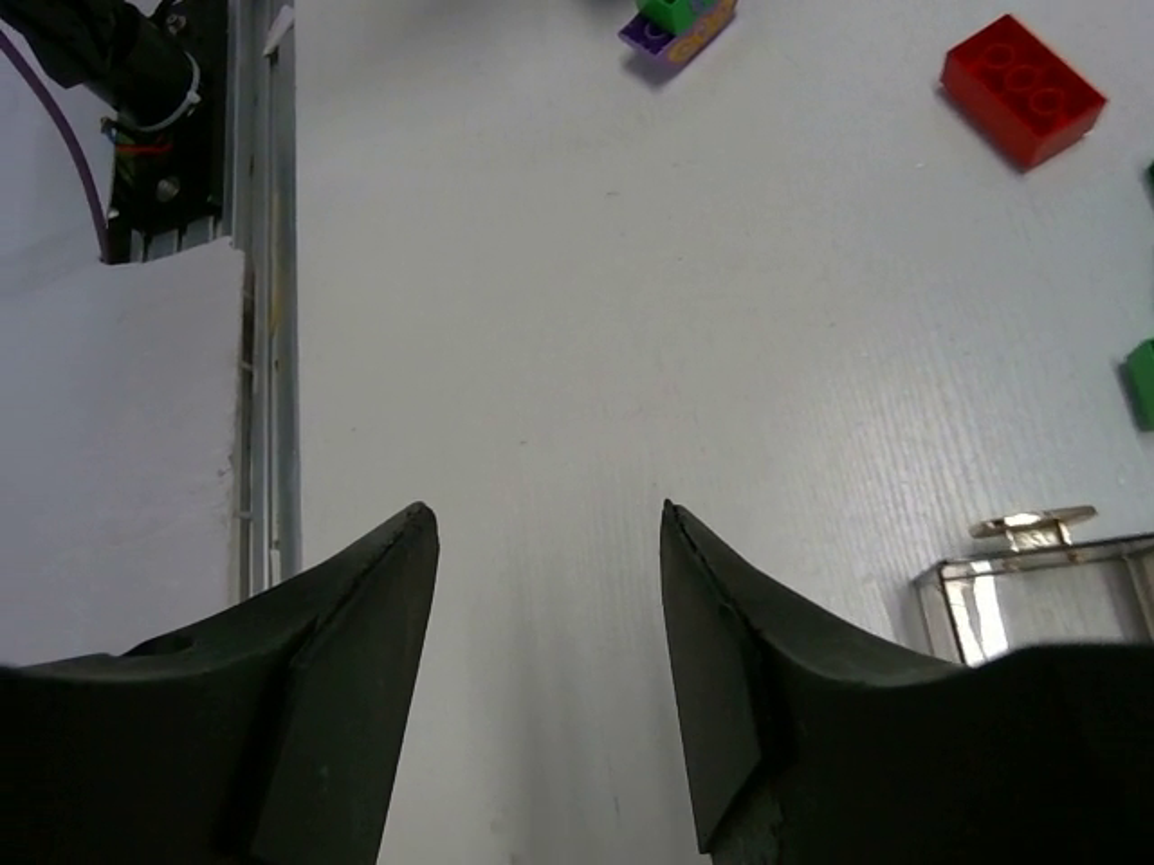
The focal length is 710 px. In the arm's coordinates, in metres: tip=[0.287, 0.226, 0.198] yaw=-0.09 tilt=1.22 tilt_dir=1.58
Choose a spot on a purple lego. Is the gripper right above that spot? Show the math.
Purple lego: pixel (671, 49)
Where the gripper would land: (673, 605)
Offset right in the picture: about 0.014 m
Offset up in the picture: about 0.285 m
Picture right, in the arm's axes = (cos(yaw), sin(yaw)) = (cos(-0.09), sin(-0.09)) = (0.996, -0.090)
Picture up, in the arm's axes = (-sin(yaw), cos(yaw)) = (0.090, 0.996)
Move = offset right * picture right + offset up * picture up = 0.014 * (0.996, -0.090) + 0.285 * (0.090, 0.996) = (0.040, 0.283) m
Target = tip + move = (0.287, 0.226) + (0.040, 0.283) = (0.327, 0.509) m
Distance to move = sqrt(0.040^2 + 0.283^2) = 0.286 m
Lined up (within 0.02 m)? 0.286 >= 0.02, so no
